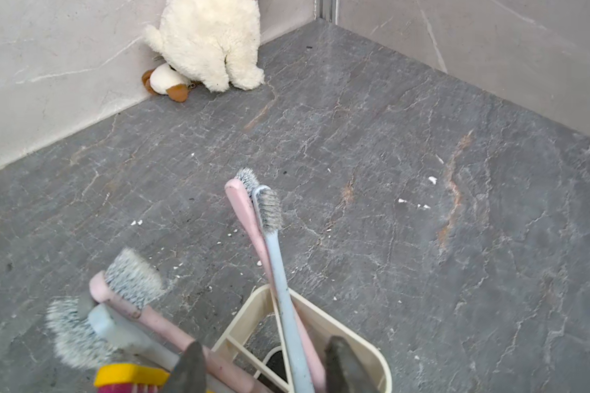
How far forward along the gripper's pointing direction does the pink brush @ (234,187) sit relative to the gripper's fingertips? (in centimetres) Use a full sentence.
In the pointing direction, the distance still to close between the jaws and the pink brush @ (234,187) is 7.7 cm.
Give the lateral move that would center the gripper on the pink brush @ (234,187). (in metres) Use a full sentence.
Measured left/right from the fingertips, the pink brush @ (234,187) sits 0.015 m left.
